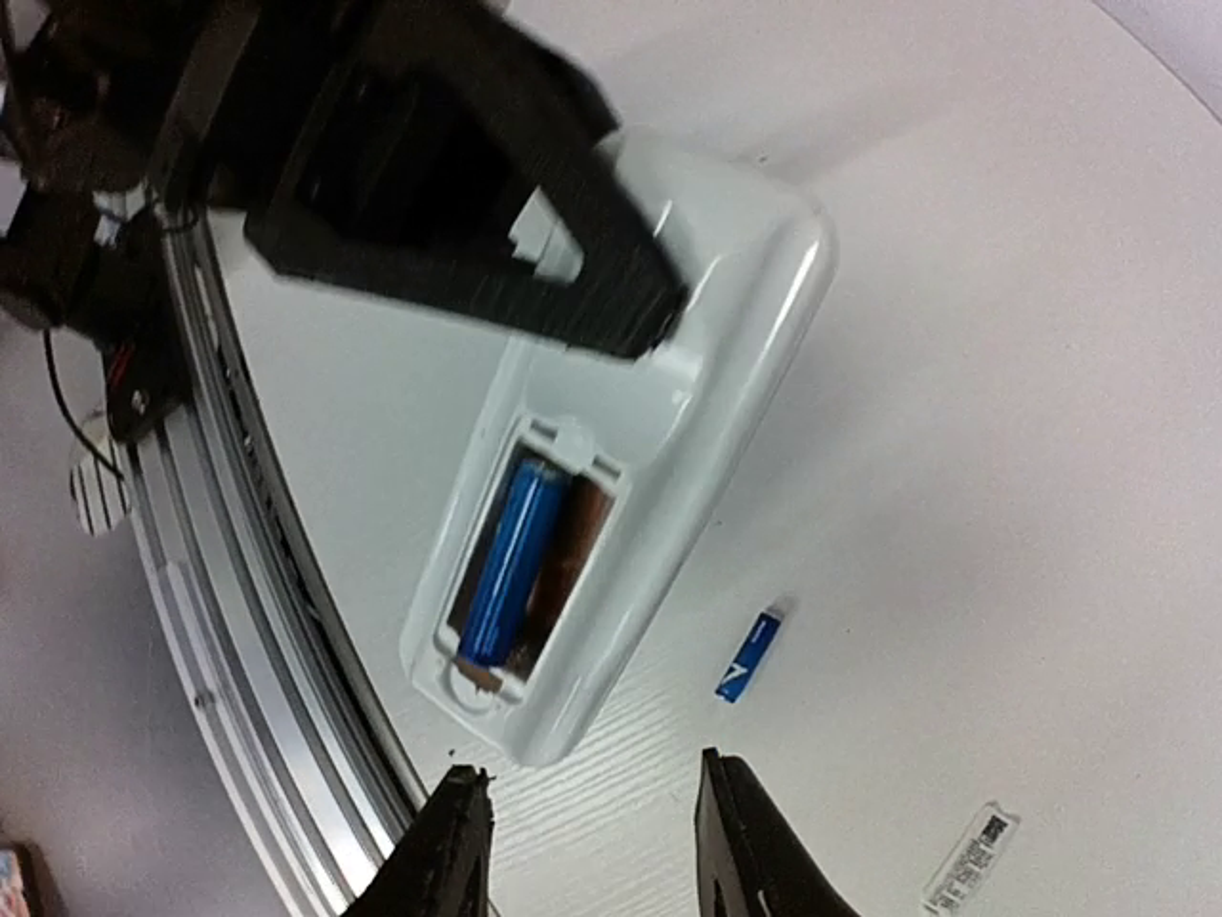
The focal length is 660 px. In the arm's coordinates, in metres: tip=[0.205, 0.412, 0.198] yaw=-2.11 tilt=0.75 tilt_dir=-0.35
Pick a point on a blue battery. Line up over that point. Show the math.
Blue battery: at (541, 486)
Where the gripper would land: (672, 689)
Error right in the image: about -0.012 m
Error up in the image: about 0.052 m
Image right, in the arm's axes = (cos(yaw), sin(yaw)) = (cos(-2.11), sin(-2.11)) = (-0.513, -0.858)
Image up, in the arm's axes = (-sin(yaw), cos(yaw)) = (0.858, -0.513)
Move = error right * image right + error up * image up = -0.012 * (-0.513, -0.858) + 0.052 * (0.858, -0.513) = (0.051, -0.016) m
Target = tip + move = (0.205, 0.412) + (0.051, -0.016) = (0.256, 0.396) m
Distance to move = sqrt(0.051^2 + (-0.016)^2) = 0.053 m
Lined up to begin with (within 0.02 m)? 0.053 >= 0.02, so no
